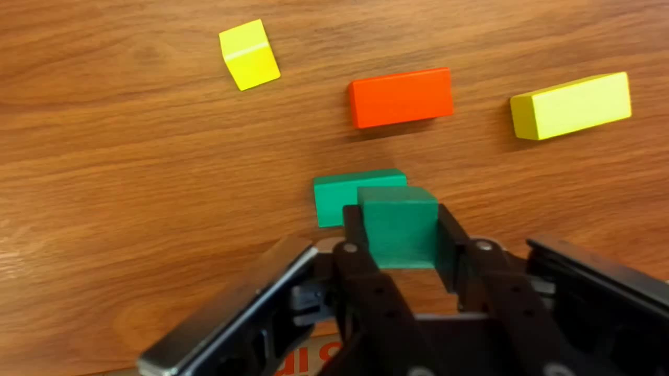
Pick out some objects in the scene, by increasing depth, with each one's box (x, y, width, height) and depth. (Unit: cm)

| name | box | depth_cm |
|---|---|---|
| red block | [349, 67, 104, 61] | 23.5 |
| yellow block | [511, 72, 120, 68] | 23.9 |
| yellow block | [219, 19, 62, 71] | 23.9 |

